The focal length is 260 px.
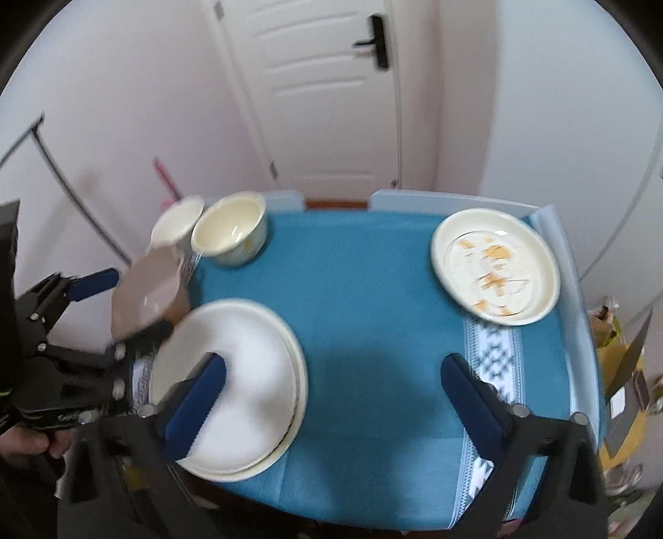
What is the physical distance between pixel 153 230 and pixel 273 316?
0.939 ft

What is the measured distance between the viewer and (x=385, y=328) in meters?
0.255

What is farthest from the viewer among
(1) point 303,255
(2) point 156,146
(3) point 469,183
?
(2) point 156,146

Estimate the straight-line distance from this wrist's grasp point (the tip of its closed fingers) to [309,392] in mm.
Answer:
131

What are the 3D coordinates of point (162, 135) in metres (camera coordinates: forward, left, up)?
(0.648, 0.605, 0.527)

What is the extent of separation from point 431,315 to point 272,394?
0.179 m

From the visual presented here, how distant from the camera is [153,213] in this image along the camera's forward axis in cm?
69.4

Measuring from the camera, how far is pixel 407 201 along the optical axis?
0.306 m

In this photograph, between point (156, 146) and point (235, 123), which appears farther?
point (235, 123)

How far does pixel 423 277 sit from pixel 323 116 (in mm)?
1071

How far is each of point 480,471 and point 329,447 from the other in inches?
5.86

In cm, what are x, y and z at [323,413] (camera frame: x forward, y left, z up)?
(22.4, 0.8, -12.5)

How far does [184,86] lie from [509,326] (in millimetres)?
1215

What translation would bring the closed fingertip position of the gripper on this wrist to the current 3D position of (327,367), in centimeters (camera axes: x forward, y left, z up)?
(11.8, 0.5, -4.7)

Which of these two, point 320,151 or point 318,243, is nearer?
point 318,243

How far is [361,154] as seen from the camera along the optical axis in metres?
1.146

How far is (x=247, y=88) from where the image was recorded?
0.910 meters

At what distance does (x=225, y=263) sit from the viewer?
31.2 cm

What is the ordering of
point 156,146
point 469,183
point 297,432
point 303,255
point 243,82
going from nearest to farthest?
point 297,432
point 303,255
point 469,183
point 156,146
point 243,82

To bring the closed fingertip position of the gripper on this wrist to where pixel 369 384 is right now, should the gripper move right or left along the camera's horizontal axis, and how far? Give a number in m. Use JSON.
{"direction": "right", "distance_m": 0.035}

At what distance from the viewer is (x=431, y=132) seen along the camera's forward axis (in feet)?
3.138

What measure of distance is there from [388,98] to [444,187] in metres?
0.472

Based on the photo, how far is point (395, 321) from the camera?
0.257 meters

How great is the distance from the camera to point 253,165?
1.228 meters

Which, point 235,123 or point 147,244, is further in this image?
point 235,123

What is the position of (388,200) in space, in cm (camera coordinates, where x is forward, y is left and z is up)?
(31.3, -7.3, 10.7)

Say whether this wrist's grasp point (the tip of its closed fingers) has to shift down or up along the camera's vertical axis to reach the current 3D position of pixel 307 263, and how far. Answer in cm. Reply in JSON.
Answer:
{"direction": "up", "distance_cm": 6.1}
